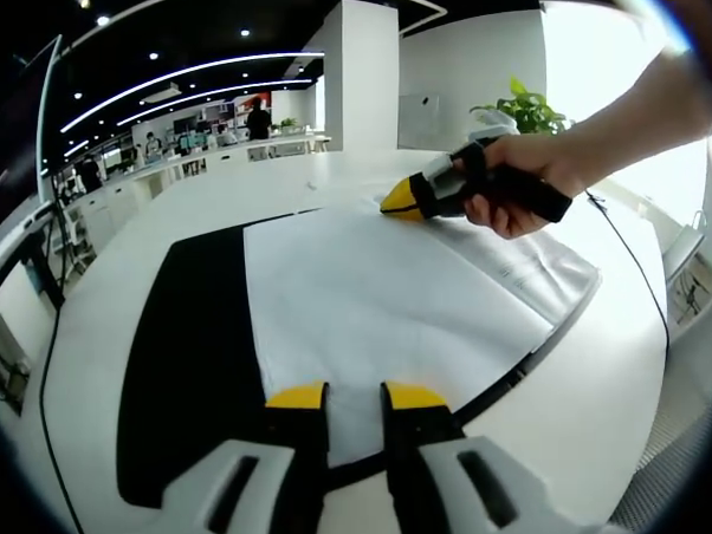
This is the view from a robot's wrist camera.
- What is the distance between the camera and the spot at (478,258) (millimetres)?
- 217 millimeters
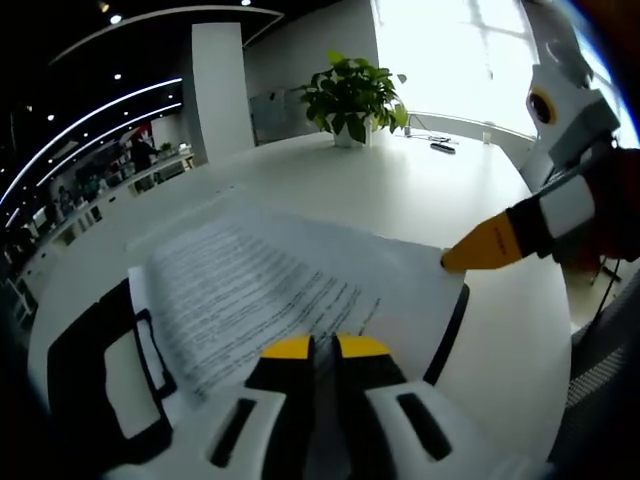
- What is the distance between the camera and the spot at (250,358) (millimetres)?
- 108 millimeters
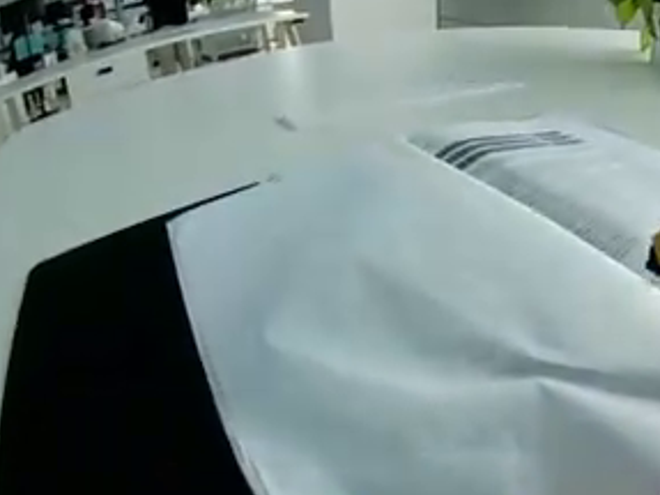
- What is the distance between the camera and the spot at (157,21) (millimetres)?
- 3929 millimeters
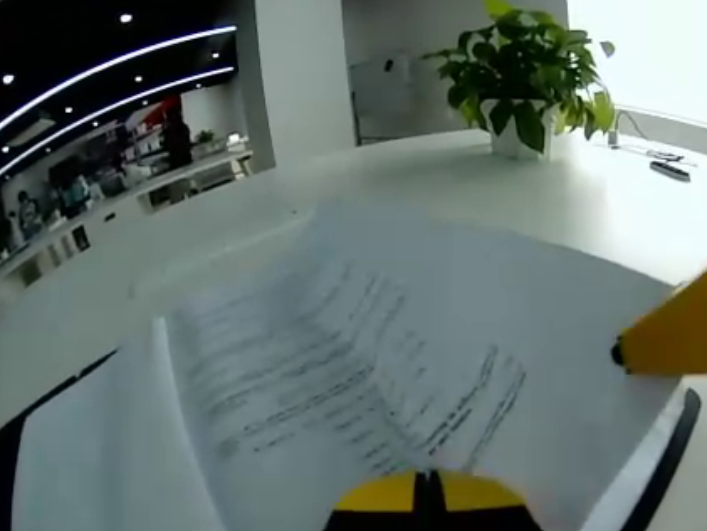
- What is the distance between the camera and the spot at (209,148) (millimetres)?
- 4147 millimeters
